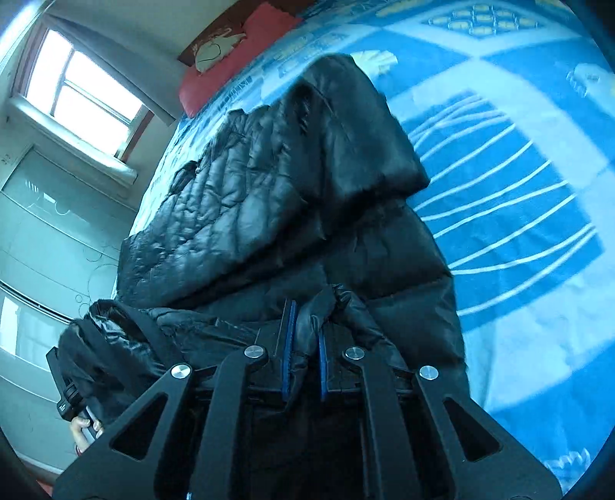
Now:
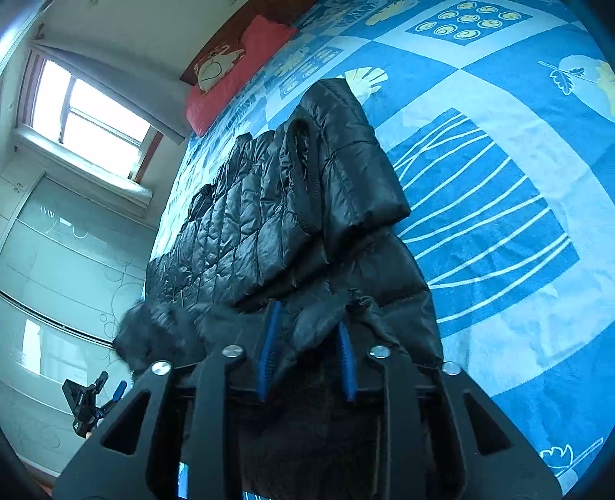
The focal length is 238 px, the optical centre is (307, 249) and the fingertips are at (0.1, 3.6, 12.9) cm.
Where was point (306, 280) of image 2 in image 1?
[296, 259]
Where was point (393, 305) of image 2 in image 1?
[407, 292]
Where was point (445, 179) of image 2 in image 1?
[463, 156]
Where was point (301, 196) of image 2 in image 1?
[297, 159]
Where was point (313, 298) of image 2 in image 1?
[303, 281]
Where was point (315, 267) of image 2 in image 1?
[308, 243]
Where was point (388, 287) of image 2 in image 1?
[401, 270]
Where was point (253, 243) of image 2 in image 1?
[235, 215]
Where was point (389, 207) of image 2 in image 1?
[406, 172]
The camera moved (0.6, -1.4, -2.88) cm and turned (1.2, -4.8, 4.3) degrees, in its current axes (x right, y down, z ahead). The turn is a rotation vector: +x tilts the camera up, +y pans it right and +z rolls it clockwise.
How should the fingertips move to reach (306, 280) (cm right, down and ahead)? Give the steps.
Same point in image 1: (296, 259)
Lens distortion: small
Corrected for the turn = (296, 259) rotated by (-1.2, 4.8, -4.3) degrees = (317, 264)
Disparity in y = 264 - 280 = -16 px
Pixels from centre = 264 - 249 = 15 px
Depth = (focal length * move down - pixels from centre * move ahead) / disparity = (238 * (-1.4) - 15 * (-2.88)) / (-16) = (-333.2 - (-43.2)) / (-16) = -290 / (-16) = 18.1 cm
Right of the camera = (x - centre x) * depth / focal length = (306 - 307) * 18.1 / 238 = -0.1 cm
Down from the camera = (y - centre y) * depth / focal length = (280 - 249) * 18.1 / 238 = 2.4 cm
From the fingertips = (right, down, depth) - fingertips = (-0.1, 2.4, 18.1) - (0.1, 3.6, 12.9) = (-0.2, -1.2, 5.2) cm
Between the fingers? no
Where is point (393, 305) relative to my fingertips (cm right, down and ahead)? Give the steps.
Same point in image 1: (407, 292)
Lens distortion: small
Corrected for the turn = (407, 292) rotated by (-1.2, 4.8, -4.3) degrees = (435, 290)
Disparity in x = 435 - 393 = 42 px
Pixels from centre = 435 - 307 = 128 px
Depth = (focal length * move right - pixels from centre * move ahead) / disparity = (238 * 0.6 - 128 * (-2.88)) / 42 = (142.8 - (-368.64)) / 42 = 511.44 / 42 = 12.2 cm
Right of the camera ≈ 4.7 cm
Down from the camera ≈ 3.1 cm
From the fingertips = (right, down, depth) - fingertips = (4.7, 3.1, 12.2) - (0.1, 3.6, 12.9) = (4.6, -0.5, -0.7) cm
Between the fingers? maybe
